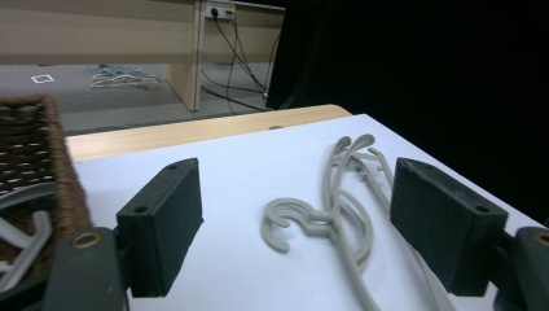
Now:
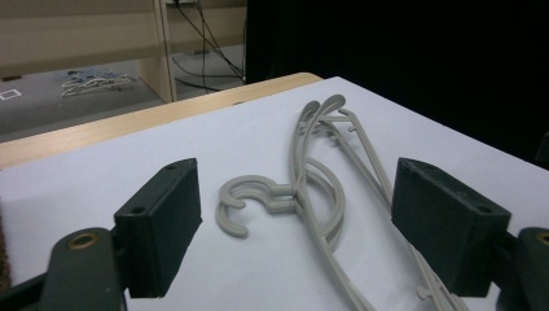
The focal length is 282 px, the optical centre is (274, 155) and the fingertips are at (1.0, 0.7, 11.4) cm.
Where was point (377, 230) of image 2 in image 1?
[398, 263]
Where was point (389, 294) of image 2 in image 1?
out of view
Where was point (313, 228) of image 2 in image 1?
[346, 251]
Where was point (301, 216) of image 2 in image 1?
[333, 240]
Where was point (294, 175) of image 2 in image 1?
[329, 203]
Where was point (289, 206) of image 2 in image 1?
[324, 231]
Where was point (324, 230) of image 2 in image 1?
[354, 256]
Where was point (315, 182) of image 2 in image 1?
[346, 212]
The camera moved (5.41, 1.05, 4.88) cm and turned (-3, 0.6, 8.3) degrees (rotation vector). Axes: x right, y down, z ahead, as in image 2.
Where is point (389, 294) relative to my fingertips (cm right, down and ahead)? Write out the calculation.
In image 1: out of view, so can't triangulate
Depth ≈ 24.8 cm
Right of the camera ≈ 10.2 cm
Down from the camera ≈ 12.4 cm
From the fingertips = (right, down, depth) - fingertips = (10.2, 12.4, 24.8) - (1.0, 0.7, 11.4) = (9.2, 11.7, 13.4) cm
Between the fingers? no
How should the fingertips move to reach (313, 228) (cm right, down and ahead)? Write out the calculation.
In image 1: (346, 251)
Lens distortion: small
With the camera's turn undone = (346, 251) rotated by (3, -0.6, -8.3) degrees = (354, 224)
Shift in x = 354 - 313 = 41 px
Pixels from centre = 354 - 274 = 80 px
Depth = (focal length × move right - pixels from centre × move ahead) / shift = (282 × 5.41 - 80 × 4.88) / 41 = (1525.62 - 390.4) / 41 = 1135.22 / 41 = 27.7 cm
Right of the camera = (x - centre x) × depth / focal length = (313 - 274) × 27.7 / 282 = 3.8 cm
Down from the camera = (y - centre y) × depth / focal length = (228 - 155) × 27.7 / 282 = 7.2 cm
From the fingertips = (right, down, depth) - fingertips = (3.8, 7.2, 27.7) - (1.0, 0.7, 11.4) = (2.8, 6.5, 16.3) cm
Between the fingers? no
